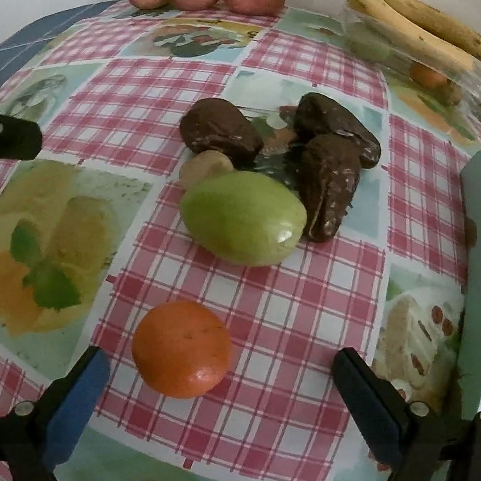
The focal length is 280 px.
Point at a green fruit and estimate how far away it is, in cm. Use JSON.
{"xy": [243, 218], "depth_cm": 10.1}
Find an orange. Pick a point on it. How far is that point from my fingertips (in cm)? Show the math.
Where the fingertips would meet: at (221, 348), depth ~ 12.9 cm
Orange: at (182, 348), depth ~ 8.9 cm
Ahead = object depth - fingertip depth = 8.9 - 12.9 = -4.0 cm
Right of the fingertips ~ -1.3 cm
Down from the fingertips ~ -1.1 cm
Total distance = sqrt(ahead**2 + right**2 + down**2) = sqrt((-4.0)**2 + (-1.3)**2 + (-1.1)**2) = 4.3 cm
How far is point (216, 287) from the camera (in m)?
0.124
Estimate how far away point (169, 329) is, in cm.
9.1
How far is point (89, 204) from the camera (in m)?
0.140
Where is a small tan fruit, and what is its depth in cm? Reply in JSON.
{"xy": [205, 166], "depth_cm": 12.4}
